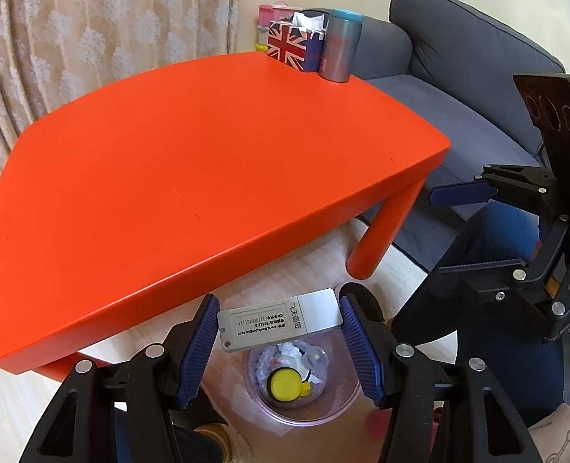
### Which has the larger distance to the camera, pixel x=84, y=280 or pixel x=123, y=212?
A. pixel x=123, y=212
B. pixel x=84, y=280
A

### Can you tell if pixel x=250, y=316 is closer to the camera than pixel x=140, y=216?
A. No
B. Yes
B

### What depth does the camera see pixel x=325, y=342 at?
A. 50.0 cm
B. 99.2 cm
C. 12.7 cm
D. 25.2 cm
A

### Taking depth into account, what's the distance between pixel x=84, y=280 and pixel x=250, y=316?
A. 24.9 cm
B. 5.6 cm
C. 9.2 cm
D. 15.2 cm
D

